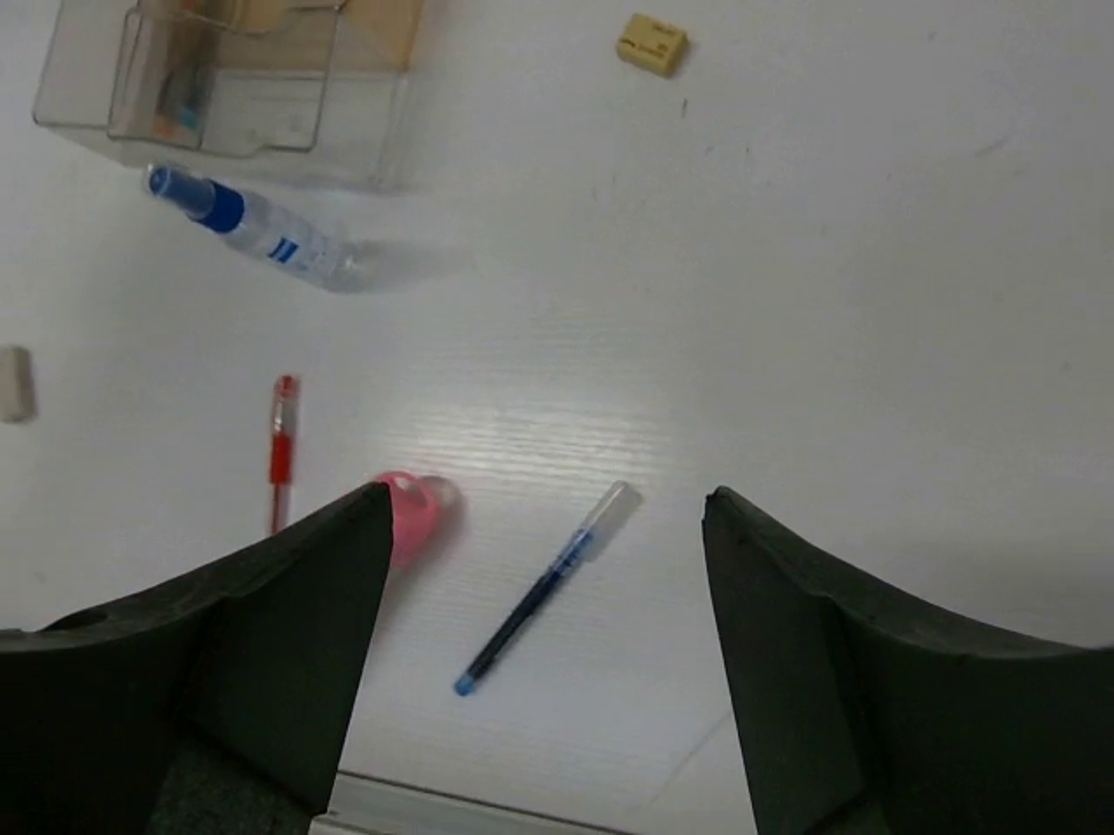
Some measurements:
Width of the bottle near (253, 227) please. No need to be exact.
3 cm
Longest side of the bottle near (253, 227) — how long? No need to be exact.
13 cm
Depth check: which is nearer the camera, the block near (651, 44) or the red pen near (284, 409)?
The block
